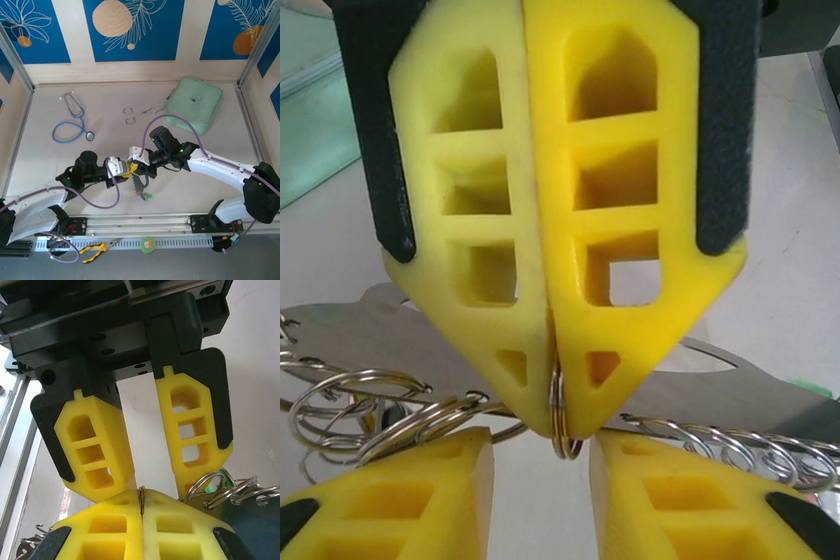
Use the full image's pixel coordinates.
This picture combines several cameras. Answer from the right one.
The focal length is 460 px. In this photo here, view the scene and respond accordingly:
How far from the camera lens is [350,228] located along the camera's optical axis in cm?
34.5

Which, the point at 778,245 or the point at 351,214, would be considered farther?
the point at 351,214

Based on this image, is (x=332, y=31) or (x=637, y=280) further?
(x=332, y=31)

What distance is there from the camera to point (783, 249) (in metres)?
0.28

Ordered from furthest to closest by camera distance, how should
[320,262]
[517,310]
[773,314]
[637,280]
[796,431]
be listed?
[320,262] > [637,280] > [773,314] > [796,431] > [517,310]

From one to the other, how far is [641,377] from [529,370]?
1.6cm

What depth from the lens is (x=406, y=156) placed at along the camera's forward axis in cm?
6.0

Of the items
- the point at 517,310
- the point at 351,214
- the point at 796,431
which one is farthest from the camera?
the point at 351,214

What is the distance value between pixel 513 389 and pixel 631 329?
2.0 centimetres

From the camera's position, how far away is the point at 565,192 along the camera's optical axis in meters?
0.06

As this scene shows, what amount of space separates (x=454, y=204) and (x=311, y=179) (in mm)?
380

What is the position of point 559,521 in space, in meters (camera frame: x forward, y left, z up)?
(0.195, 0.000, -0.103)

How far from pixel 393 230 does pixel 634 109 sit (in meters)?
0.04

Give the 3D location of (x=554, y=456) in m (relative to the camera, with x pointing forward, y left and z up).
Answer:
(0.213, 0.003, -0.082)

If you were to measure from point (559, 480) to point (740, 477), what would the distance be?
0.15 metres

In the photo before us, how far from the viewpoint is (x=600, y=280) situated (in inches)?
2.67

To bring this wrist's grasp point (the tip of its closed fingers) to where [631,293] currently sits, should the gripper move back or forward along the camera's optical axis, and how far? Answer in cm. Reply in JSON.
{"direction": "forward", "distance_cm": 17.7}

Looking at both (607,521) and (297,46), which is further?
(297,46)

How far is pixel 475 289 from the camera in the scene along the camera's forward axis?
0.07 m

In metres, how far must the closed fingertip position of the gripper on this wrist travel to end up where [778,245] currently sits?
0.24

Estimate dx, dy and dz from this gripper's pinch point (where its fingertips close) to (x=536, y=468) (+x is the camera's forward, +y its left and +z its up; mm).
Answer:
(117, 7, -52)

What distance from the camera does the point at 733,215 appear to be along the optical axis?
0.179 ft

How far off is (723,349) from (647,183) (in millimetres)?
198

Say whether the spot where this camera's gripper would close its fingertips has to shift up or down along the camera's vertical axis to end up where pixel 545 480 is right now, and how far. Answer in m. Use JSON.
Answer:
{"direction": "down", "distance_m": 0.056}

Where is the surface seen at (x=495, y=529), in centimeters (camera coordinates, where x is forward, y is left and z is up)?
(19.6, 2.7, -10.7)

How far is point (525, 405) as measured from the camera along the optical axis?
67 mm

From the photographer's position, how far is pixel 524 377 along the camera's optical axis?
0.07 metres
